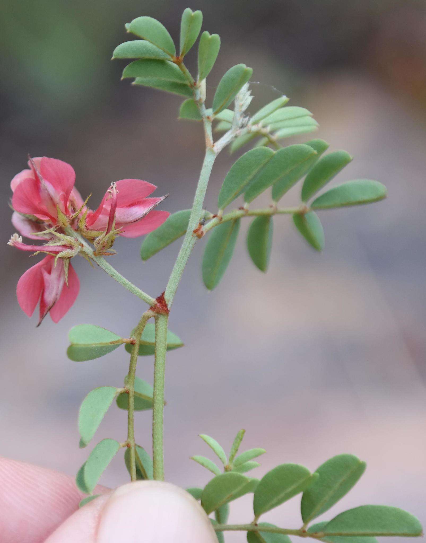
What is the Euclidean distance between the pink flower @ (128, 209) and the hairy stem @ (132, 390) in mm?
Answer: 22mm.
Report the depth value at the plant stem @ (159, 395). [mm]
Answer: 94mm.
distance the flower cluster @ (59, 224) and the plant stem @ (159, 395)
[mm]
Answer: 24mm.
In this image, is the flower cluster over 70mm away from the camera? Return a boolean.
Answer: True
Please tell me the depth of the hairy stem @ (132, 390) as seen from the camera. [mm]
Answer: 97mm.
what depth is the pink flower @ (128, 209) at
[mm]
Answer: 96mm.
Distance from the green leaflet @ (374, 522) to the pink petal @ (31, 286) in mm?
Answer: 49mm.
